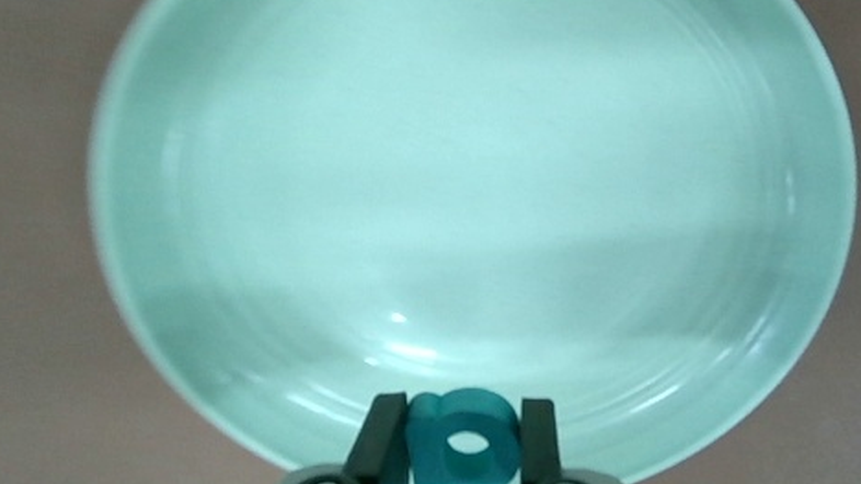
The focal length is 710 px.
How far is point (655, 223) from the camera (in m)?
0.212
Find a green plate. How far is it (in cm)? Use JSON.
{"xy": [471, 103], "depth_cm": 19.4}
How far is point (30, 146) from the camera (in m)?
0.201
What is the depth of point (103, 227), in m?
0.182
